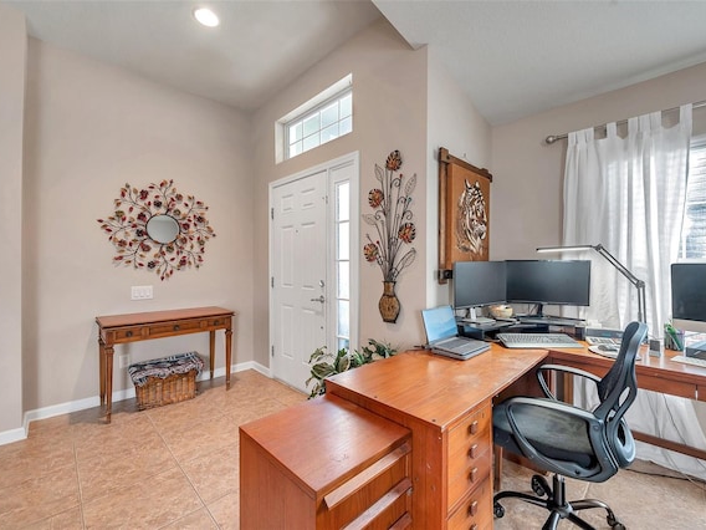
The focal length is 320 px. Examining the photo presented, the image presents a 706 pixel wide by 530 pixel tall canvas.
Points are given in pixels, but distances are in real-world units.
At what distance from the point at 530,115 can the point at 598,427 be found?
2373 millimetres

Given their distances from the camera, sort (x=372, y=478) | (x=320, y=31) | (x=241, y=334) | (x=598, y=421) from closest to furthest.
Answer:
(x=372, y=478)
(x=598, y=421)
(x=320, y=31)
(x=241, y=334)

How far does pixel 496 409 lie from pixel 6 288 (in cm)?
331

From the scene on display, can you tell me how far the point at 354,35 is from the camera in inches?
100

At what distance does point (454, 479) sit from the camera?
43.3 inches

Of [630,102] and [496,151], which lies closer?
[630,102]

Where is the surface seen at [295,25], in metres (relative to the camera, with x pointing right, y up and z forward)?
(-0.44, 1.82, 2.42)

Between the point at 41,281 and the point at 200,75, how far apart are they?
7.50 ft

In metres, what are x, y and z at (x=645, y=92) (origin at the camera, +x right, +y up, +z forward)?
(1.96, 1.15, 2.08)

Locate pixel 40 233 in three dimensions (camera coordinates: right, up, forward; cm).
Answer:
(-257, 26, 266)

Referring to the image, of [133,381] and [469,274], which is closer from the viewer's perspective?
[469,274]

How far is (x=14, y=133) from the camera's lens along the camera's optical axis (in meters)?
2.31

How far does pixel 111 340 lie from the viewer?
8.41 ft

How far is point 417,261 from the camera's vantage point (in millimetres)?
2116

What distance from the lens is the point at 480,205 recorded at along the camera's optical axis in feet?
8.30

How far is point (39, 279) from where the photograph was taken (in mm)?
2662

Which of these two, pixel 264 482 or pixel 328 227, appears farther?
pixel 328 227

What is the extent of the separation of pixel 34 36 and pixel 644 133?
4.61 meters

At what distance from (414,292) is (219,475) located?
65.2 inches

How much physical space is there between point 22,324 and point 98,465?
142 centimetres

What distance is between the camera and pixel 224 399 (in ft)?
9.82

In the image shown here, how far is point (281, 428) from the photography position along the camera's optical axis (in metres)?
1.12

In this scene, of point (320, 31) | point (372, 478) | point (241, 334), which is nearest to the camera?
point (372, 478)
